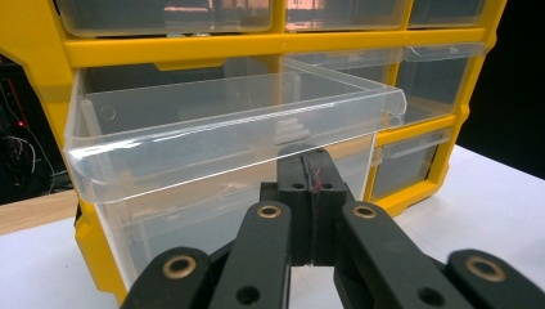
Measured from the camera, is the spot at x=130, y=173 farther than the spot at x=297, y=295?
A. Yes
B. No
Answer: B
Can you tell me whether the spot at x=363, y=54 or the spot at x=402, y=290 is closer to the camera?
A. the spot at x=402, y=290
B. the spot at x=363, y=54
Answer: A
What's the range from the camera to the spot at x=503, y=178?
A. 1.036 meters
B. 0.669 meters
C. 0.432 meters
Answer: C
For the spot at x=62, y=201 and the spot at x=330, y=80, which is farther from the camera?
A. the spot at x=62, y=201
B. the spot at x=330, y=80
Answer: A
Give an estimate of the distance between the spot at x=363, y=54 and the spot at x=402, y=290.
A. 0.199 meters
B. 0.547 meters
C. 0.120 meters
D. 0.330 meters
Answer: A
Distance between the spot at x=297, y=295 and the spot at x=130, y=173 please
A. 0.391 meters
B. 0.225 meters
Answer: B
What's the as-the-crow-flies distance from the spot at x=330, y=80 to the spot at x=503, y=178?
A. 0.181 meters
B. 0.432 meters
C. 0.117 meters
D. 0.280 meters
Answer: B
